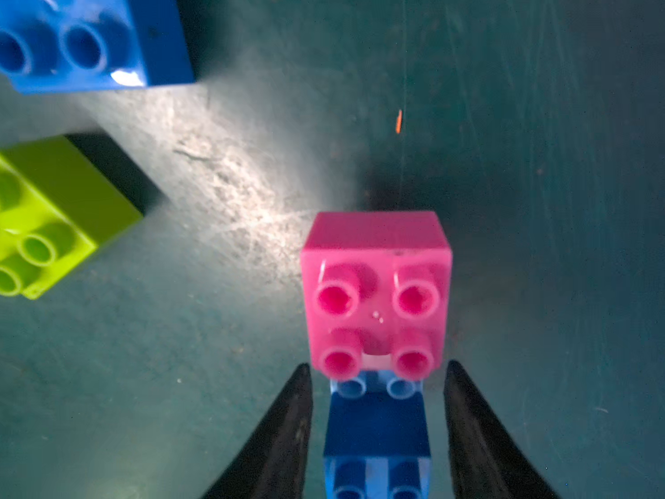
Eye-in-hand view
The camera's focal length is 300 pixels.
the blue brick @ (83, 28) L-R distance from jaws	left by 6.2 centimetres
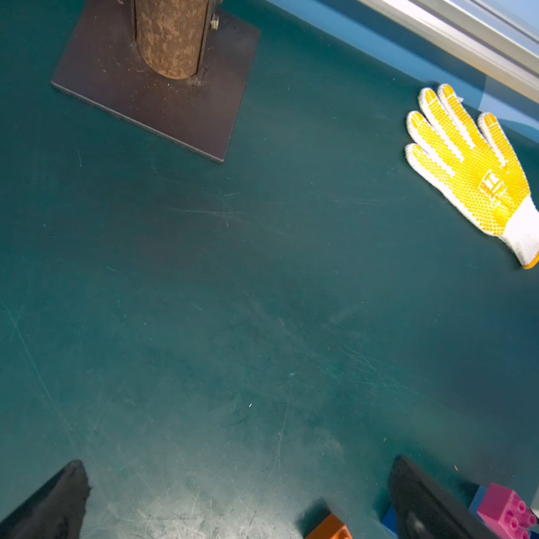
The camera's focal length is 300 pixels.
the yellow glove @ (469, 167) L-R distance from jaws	right by 26.5 centimetres
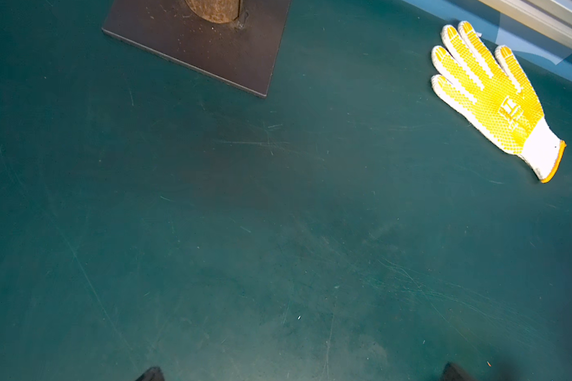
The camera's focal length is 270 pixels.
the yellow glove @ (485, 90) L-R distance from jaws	right by 23.5 centimetres
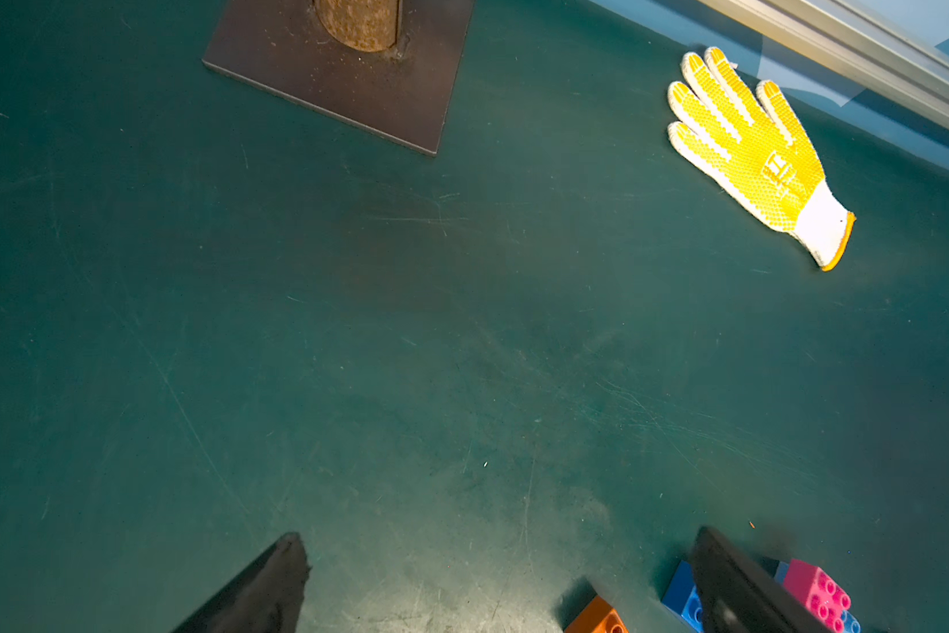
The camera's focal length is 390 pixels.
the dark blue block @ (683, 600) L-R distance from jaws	right by 12.1 centimetres
